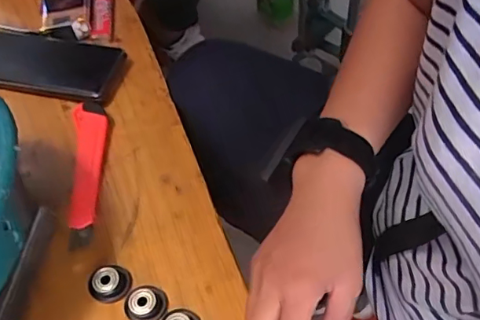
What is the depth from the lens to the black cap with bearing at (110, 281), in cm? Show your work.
Opposite edges: (87, 283), (132, 283)
True size across the line of sight ≈ 3.7 cm
Size in the image = 132 - 87 = 45 px
Focal length ≈ 510 px
Depth = focal length × true size / size in the image = 510 × 3.7 / 45 = 41.9 cm
